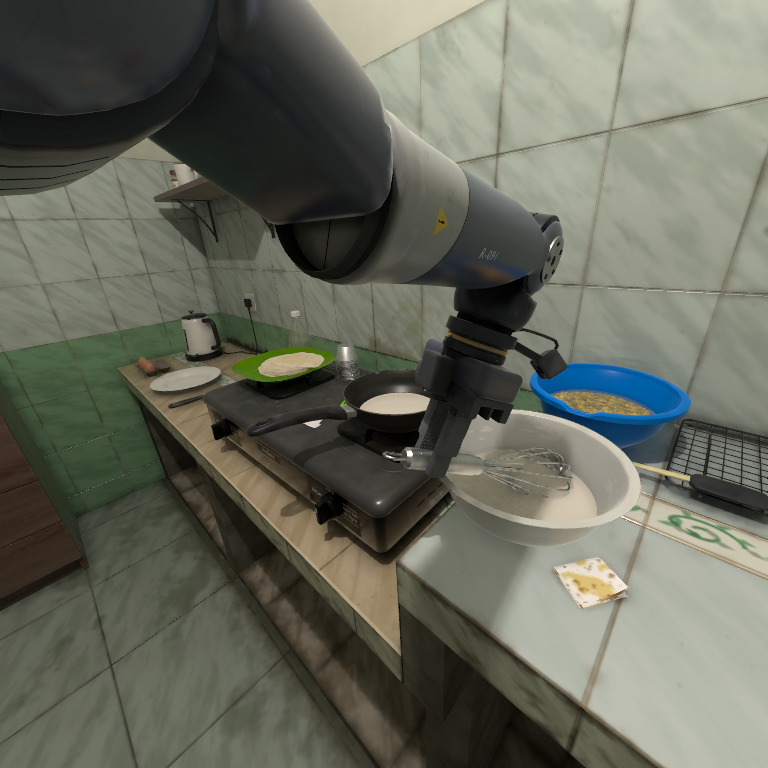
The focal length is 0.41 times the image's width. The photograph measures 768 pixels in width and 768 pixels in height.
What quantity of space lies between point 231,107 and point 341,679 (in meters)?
1.310

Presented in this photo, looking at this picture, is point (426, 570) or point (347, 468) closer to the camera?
point (426, 570)

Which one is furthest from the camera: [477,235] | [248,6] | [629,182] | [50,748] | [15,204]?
[15,204]

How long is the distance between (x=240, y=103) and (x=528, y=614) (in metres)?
0.429

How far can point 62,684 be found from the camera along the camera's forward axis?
1.067 metres

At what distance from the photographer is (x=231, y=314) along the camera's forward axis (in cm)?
190.3

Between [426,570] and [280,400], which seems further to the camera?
[280,400]

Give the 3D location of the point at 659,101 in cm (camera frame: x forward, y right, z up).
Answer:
(51.8, 42.0, 43.0)

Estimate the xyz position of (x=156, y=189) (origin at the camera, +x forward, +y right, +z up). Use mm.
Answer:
(1653, -1106, 945)

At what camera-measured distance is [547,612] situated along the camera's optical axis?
336 millimetres

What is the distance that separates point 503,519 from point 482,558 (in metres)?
0.077

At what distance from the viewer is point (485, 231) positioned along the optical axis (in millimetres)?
196

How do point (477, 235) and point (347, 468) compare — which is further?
point (347, 468)

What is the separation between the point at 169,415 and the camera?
119.1cm

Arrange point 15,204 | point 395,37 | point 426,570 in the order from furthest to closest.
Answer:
1. point 15,204
2. point 395,37
3. point 426,570

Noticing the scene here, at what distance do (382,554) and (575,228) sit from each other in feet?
2.331

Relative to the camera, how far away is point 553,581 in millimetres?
365

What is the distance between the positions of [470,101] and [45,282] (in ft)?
5.919

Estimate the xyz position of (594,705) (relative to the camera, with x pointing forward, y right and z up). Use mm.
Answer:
(269, 167, -255)

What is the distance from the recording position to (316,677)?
39.62 inches

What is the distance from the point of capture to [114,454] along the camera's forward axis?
1793 millimetres

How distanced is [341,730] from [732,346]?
127.6 centimetres

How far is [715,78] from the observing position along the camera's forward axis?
474 mm
